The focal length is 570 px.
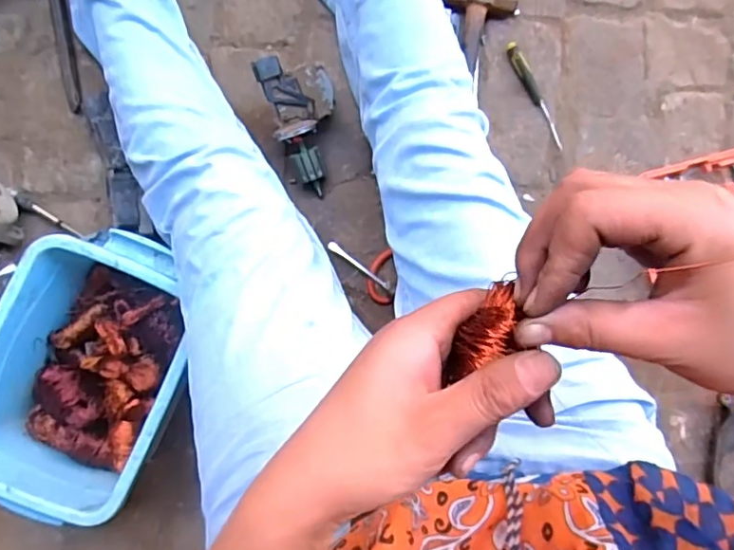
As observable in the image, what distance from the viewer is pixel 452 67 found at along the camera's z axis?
0.594 m

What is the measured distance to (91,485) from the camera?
0.646 metres

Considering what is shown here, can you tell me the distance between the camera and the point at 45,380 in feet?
2.178

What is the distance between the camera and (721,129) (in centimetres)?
75.1

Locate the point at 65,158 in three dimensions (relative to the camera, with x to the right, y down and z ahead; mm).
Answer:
(-386, -149, 753)

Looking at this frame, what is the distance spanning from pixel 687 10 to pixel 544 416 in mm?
750

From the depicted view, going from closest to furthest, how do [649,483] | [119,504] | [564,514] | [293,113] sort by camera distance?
[564,514] < [649,483] < [119,504] < [293,113]

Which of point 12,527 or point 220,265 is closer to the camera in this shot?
point 220,265

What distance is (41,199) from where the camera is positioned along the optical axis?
2.453 feet

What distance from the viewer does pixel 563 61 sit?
2.474 ft

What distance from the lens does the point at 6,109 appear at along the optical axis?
750 mm

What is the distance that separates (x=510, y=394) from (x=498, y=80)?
0.626 metres

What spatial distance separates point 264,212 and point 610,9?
56.1 centimetres

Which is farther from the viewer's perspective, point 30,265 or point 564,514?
point 30,265

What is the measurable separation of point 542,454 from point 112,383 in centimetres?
51.0

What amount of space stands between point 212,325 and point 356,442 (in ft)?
1.028

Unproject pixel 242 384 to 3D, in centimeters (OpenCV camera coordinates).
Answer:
(-10.3, 9.1, 47.8)

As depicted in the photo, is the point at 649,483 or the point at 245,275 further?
the point at 245,275

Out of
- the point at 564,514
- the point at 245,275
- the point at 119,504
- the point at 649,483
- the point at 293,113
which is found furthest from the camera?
the point at 293,113

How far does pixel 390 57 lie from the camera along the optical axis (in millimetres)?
608

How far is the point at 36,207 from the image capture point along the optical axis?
746 mm

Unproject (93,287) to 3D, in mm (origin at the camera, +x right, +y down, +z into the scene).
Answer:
(-331, 16, 709)

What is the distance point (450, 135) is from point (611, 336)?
0.346 m
